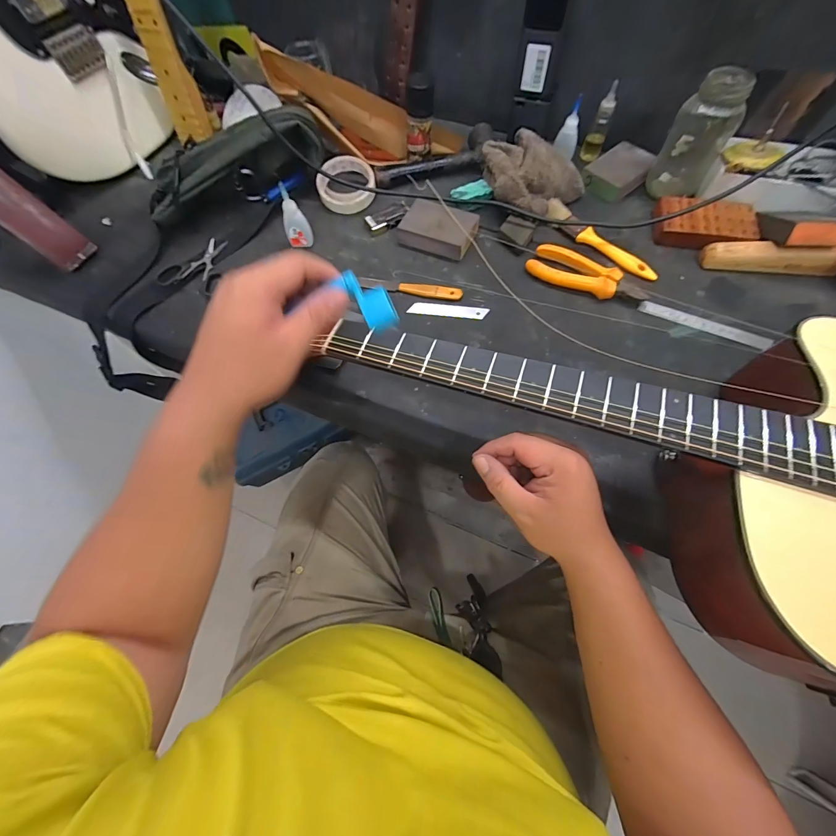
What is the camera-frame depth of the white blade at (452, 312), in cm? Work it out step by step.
Edges: (409, 307), (487, 314)
True size across the view ≈ 10.5 cm
Size in pixels = √((487 - 409)² + (314 - 307)²) = 78 px
Focal length ≈ 350 px
Distance = focal length · true size / size in pixels = 350 · 10.5 / 78 = 47.1 cm
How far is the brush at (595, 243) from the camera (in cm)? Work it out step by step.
Edges: (547, 204), (653, 281)
True size across the view ≈ 18.4 cm
Size in pixels = √((653 - 547)² + (281 - 204)²) = 131 px
Distance = focal length · true size / size in pixels = 350 · 18.4 / 131 = 49.2 cm
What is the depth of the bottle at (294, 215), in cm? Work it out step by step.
Edges: (279, 182), (308, 248)
True size across the view ≈ 9.9 cm
Size in pixels = √((308 - 279)² + (248 - 182)²) = 72 px
Distance = focal length · true size / size in pixels = 350 · 9.9 / 72 = 48.1 cm
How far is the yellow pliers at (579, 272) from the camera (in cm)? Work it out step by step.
Edges: (534, 253), (648, 298)
True size across the view ≈ 16.2 cm
Size in pixels = √((648 - 534)² + (298 - 253)²) = 123 px
Distance = focal length · true size / size in pixels = 350 · 16.2 / 123 = 46.1 cm
